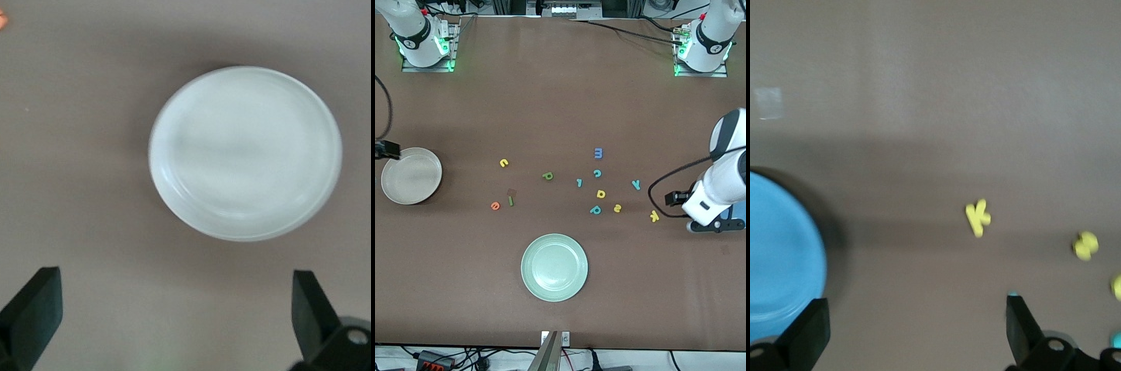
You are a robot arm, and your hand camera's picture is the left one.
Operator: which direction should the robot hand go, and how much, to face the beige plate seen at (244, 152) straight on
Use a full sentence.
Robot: In the wrist camera view, aligning the jaws with the beige plate seen at (244, 152) takes a move of 2.2 inches right and 0.4 inches up.
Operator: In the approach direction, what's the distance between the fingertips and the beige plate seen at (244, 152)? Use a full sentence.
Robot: In the gripper's forward direction, the gap from the tips to the beige plate seen at (244, 152) measures 10.4 inches.
